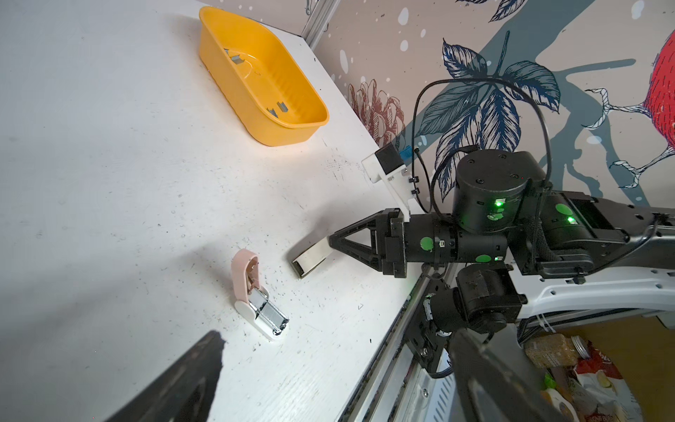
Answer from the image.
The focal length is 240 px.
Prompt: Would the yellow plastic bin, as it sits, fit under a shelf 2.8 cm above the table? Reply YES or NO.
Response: NO

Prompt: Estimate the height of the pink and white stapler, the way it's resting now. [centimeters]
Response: 7.0 cm

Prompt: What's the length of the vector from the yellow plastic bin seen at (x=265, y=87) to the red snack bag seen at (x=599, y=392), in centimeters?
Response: 93.8 cm

